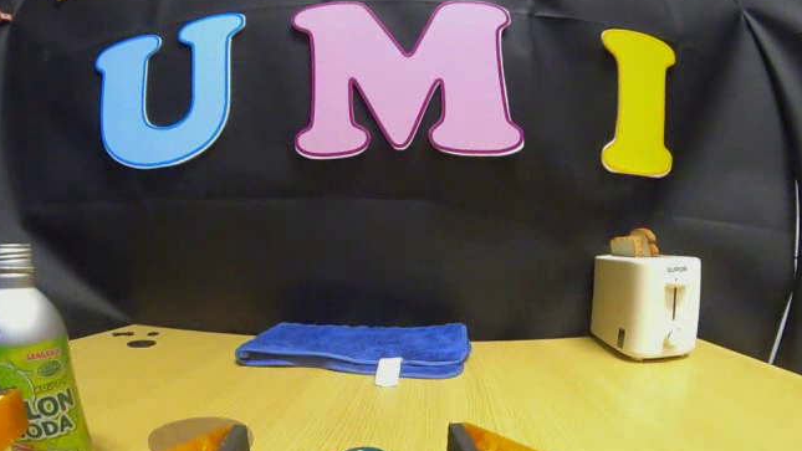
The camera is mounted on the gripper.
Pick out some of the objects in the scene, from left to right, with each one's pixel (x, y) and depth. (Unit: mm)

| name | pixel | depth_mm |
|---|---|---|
| blue letter | [128, 137] | 651 |
| blue towel | [438, 352] | 563 |
| pink letter | [458, 50] | 556 |
| yellow letter | [637, 147] | 545 |
| white toaster | [643, 307] | 458 |

